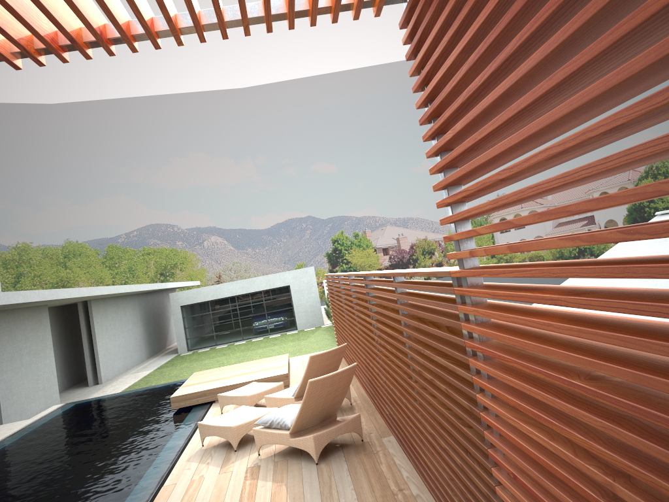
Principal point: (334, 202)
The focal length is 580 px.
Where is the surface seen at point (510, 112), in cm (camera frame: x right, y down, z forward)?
(56, -29, 182)

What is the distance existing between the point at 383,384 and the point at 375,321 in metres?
0.71

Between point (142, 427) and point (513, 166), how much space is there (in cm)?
865

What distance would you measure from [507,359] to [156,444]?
22.2ft

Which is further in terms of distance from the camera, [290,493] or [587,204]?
[290,493]

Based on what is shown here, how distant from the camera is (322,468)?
5535mm

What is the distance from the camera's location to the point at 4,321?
14313mm

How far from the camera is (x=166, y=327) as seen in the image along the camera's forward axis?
1242 inches

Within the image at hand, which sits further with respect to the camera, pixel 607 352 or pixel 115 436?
pixel 115 436

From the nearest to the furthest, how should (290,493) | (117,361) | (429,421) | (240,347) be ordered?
(429,421), (290,493), (117,361), (240,347)

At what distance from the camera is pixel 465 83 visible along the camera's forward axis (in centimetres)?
231

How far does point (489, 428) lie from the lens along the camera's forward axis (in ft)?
9.09

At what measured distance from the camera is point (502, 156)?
206cm

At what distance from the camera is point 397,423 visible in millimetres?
5641

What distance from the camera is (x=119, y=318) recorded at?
23.6 meters

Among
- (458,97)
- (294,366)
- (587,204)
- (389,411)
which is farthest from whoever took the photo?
(294,366)

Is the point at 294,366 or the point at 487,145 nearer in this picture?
the point at 487,145

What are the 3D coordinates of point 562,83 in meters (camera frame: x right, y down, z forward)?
(0.60, -0.31, 1.52)

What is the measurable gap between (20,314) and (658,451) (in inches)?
659

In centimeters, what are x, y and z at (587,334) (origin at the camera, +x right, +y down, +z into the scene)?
(70, 36, 159)

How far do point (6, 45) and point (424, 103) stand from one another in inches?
78.0

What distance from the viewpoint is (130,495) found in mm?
5818

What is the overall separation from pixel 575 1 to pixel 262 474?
18.0ft
